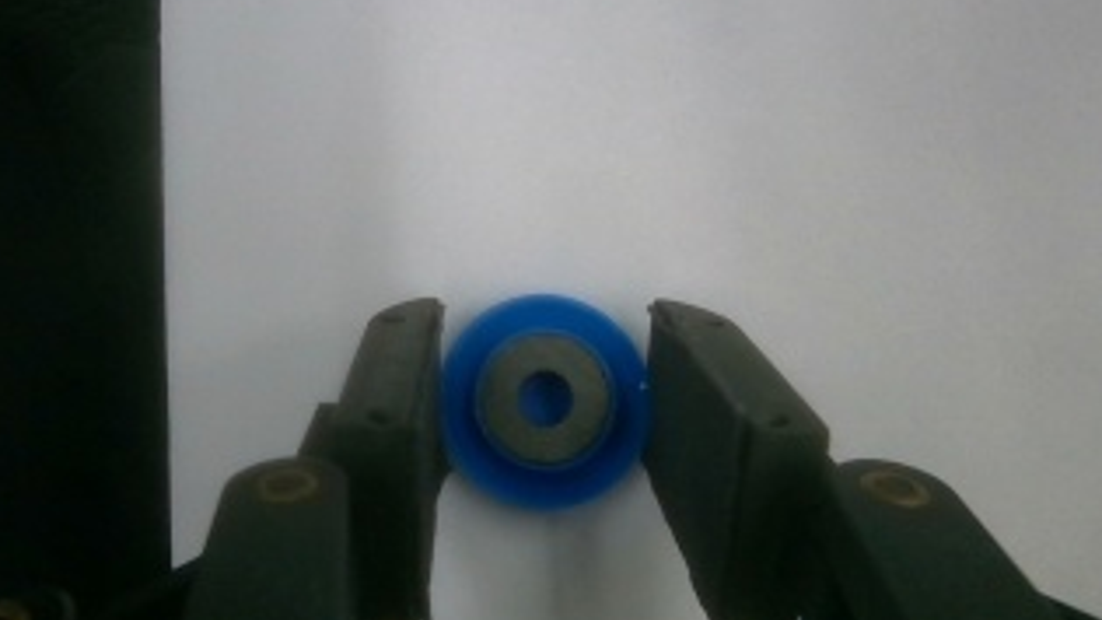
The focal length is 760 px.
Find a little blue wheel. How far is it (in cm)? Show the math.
Position in the image: (544, 404)
Edges: (545, 295), (545, 509)
Size in pixels = 509 − 295 = 214 px
True size ≈ 2.9 cm
Distance from the camera = focal length × true size ÷ size in pixels = 760 × 2.9 ÷ 214 = 10.3 cm
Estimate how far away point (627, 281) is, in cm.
11.4
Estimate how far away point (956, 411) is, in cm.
11.0
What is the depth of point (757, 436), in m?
0.067
